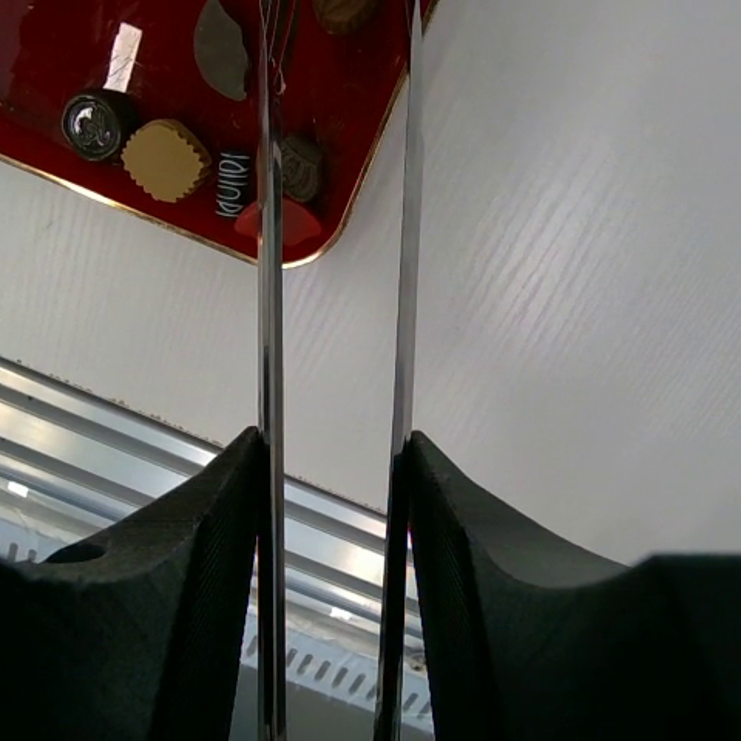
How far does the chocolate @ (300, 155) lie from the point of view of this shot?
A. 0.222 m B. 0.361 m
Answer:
A
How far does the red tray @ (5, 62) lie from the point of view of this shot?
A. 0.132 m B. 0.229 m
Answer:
B
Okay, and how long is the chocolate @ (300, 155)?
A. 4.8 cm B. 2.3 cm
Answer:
B
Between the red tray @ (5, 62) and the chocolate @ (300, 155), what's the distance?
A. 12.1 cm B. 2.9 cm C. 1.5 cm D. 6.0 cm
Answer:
A
